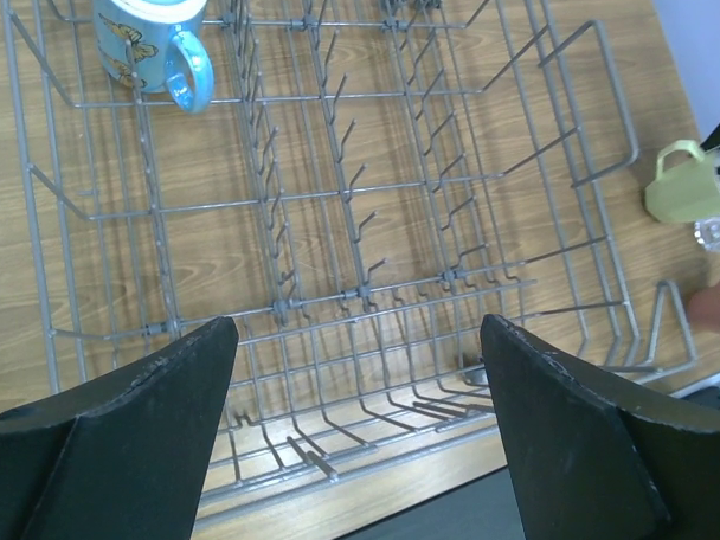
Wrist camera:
Assess if the rack at (275, 302) is at a larger distance from the camera than pixel (642, 167). -> no
Now find how far pixel (210, 186) is from the rack at (275, 302). Tell me briefly. -> Just about 14.0 cm.
How far back from the lens is pixel (672, 528)? Tell me briefly. -> About 6.2 cm.
So is pixel (156, 364) further from the camera than 8 cm, would you say? -> yes
ok so pixel (694, 219) and pixel (180, 476), which one is further away from the camera in this shot
Tell me briefly. -> Pixel (694, 219), I'd say.
Quick check: how far is pixel (180, 476) from pixel (642, 167)? Tell me briefly. -> roughly 73.8 cm
